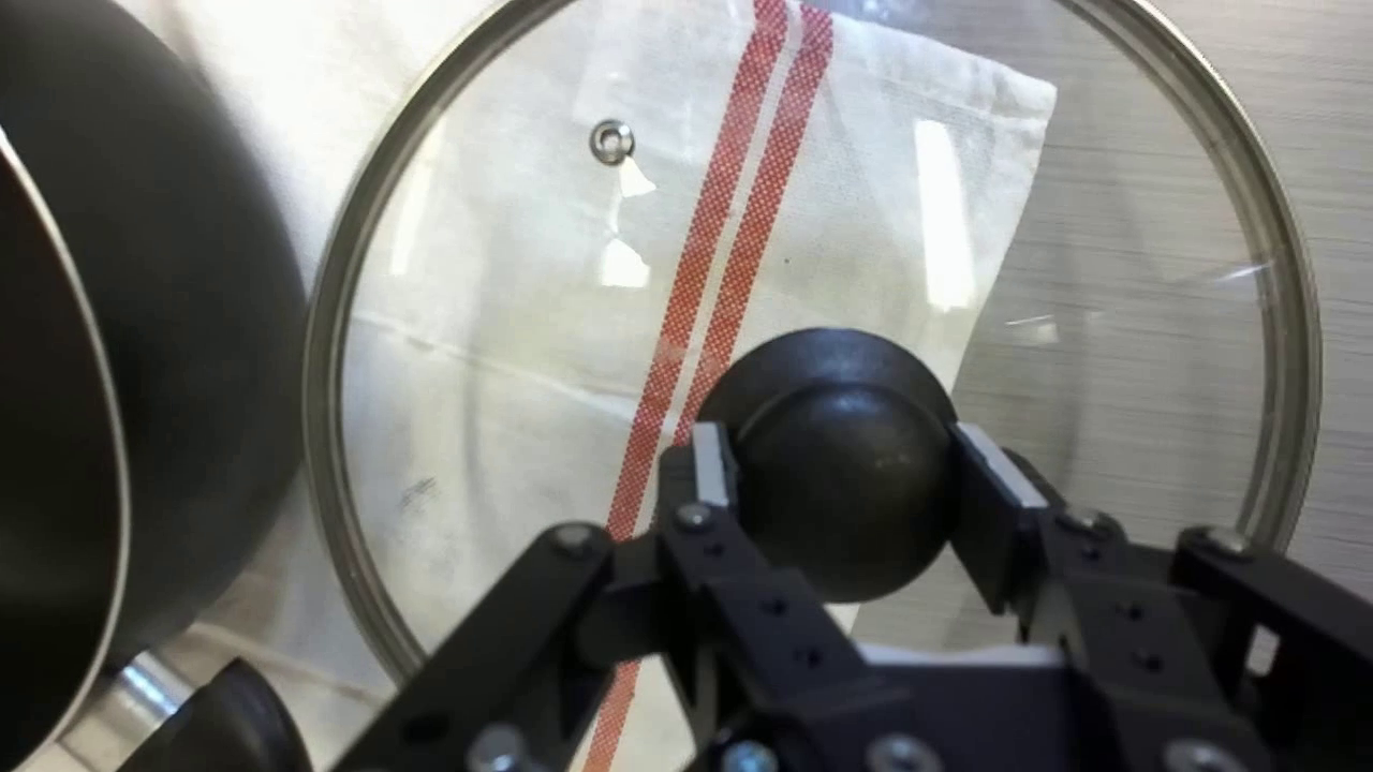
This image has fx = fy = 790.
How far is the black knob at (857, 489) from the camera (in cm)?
16.3
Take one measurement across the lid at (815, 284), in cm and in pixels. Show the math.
Actual span ≈ 23.4 cm
Opposite edges: (307, 360), (1290, 215)
Span in the image = √((1290 − 307)² + (360 − 215)²) = 994 px
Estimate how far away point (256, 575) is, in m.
0.303
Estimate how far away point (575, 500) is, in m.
0.283
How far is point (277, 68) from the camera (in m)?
0.251
